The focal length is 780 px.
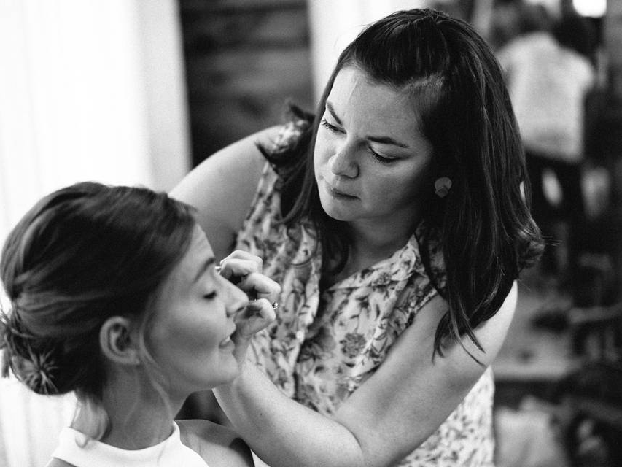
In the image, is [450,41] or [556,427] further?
[556,427]

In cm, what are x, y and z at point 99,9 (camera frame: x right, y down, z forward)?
(-71, -75, 260)

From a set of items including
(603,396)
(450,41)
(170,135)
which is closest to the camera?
(450,41)

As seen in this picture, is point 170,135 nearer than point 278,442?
No

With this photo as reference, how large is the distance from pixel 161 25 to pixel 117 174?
921mm

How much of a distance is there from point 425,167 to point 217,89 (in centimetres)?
222

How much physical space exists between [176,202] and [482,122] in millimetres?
535

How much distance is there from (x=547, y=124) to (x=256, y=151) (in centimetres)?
197

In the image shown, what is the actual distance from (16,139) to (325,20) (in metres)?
1.75

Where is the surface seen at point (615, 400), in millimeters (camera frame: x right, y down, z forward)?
(1018, 559, 2630)

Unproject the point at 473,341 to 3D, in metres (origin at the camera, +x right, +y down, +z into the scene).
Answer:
(0.27, 0.18, 1.31)

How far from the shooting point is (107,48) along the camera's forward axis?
8.64ft

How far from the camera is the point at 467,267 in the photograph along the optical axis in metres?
1.34

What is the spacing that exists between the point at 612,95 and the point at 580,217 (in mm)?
506

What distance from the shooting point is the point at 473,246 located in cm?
132

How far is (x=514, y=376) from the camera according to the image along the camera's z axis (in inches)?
133

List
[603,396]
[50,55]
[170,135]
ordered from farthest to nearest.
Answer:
[170,135], [603,396], [50,55]

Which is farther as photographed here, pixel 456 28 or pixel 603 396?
pixel 603 396

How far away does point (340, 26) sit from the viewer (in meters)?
3.22

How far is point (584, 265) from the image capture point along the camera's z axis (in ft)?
10.8

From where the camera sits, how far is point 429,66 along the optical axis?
4.05 ft

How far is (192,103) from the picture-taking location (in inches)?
133

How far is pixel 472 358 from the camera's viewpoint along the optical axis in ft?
4.42
